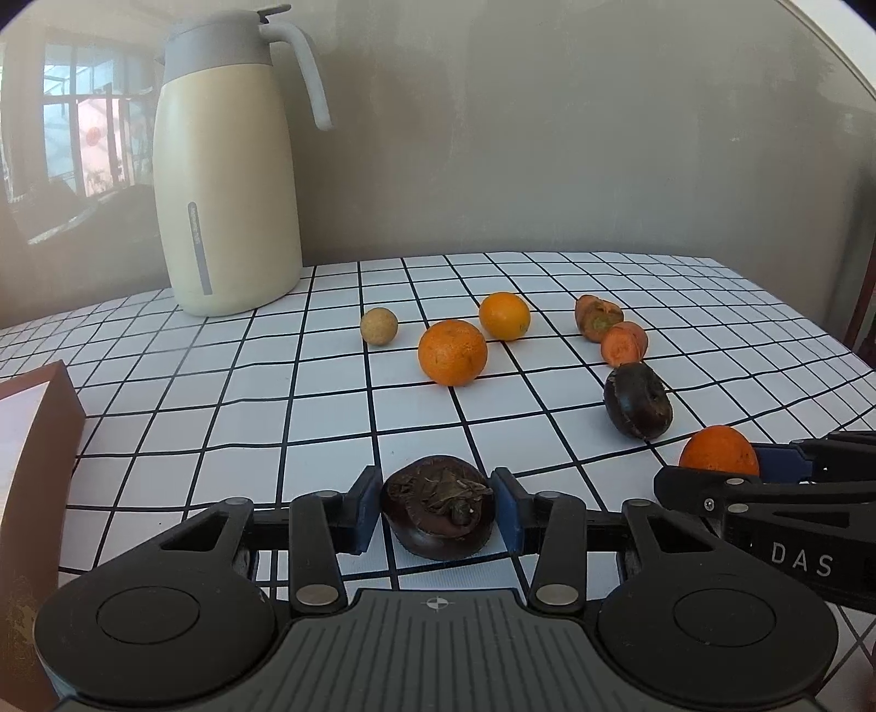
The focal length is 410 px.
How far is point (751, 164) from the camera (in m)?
0.446
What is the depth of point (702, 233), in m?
0.504
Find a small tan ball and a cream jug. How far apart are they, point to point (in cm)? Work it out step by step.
Small tan ball: at (377, 327), depth ≈ 26.2 cm
Cream jug: at (228, 180), depth ≈ 26.1 cm
Difference in the image plane ≈ 17.2 cm
Depth difference = 26.2 - 26.1 = 0.1 cm
Straight-line distance = √(difference in the image plane² + depth difference²) = √(17.2² + 0.1²) = 17.2 cm
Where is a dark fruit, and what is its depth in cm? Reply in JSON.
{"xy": [438, 514], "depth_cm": 12.7}
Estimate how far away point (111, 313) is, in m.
0.335
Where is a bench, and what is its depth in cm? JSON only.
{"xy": [219, 406], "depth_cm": 22.1}
